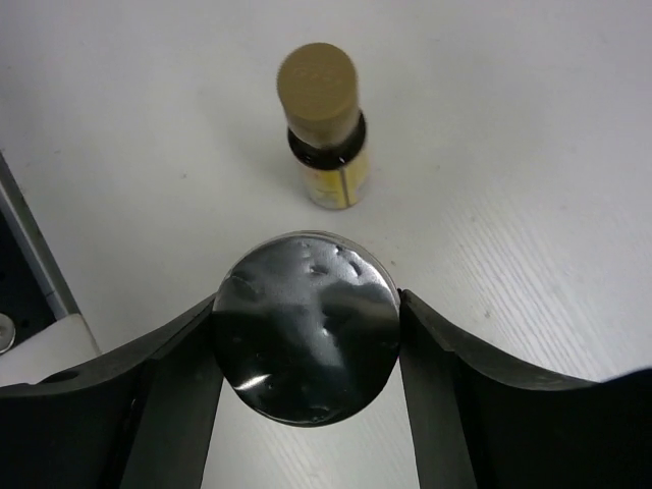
point 381,317 camera depth: 11.9 centimetres
point 448,428 vs point 595,292 nearer camera: Point 448,428
point 60,350 camera distance: 28.3 centimetres
larger camera distance point 256,262 or point 229,63: Point 229,63
line length point 448,428 to point 229,63: 28.4 centimetres
point 114,220 distance from lens: 28.9 centimetres
